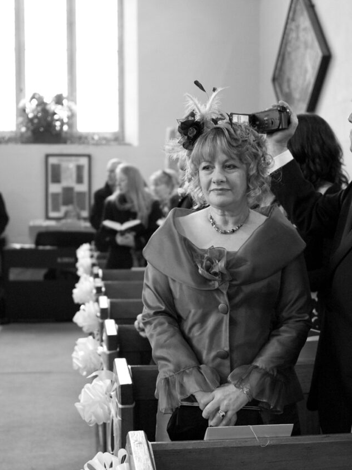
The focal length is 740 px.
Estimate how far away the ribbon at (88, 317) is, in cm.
409.5
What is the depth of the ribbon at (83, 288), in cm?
483.9
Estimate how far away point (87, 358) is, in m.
3.355
